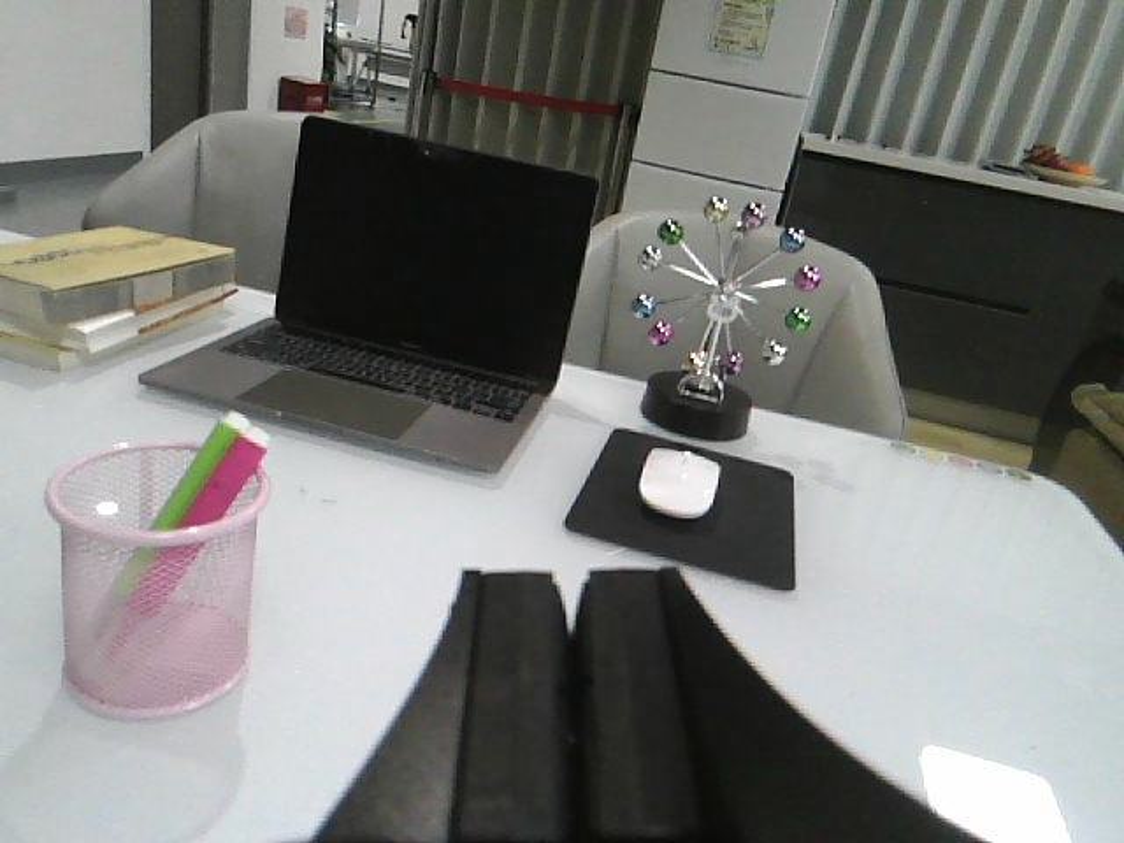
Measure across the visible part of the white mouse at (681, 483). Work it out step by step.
Actual span: about 5.7 cm
Edges: (642, 471), (713, 494)
Span in pixels = sqrt((713 - 642)^2 + (494 - 471)^2) = 75 px
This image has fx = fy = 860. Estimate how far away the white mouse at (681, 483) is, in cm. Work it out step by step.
Distance = focal length * actual span / span in pixels = 860 * 5.7 / 75 = 65.4 cm
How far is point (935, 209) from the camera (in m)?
3.157
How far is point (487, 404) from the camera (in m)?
0.765
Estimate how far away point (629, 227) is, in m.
1.089
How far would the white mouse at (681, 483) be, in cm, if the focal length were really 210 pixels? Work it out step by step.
Distance = focal length * actual span / span in pixels = 210 * 5.7 / 75 = 16.0 cm
